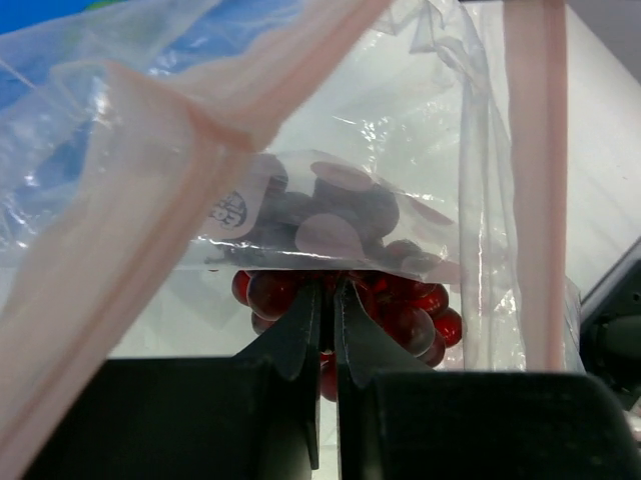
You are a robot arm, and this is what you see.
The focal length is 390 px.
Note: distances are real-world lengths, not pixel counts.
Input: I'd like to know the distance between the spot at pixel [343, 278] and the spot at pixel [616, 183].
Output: 386mm
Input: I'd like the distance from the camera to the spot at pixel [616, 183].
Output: 388mm
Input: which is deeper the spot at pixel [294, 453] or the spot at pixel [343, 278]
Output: the spot at pixel [343, 278]
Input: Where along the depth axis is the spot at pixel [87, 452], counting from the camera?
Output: 29mm
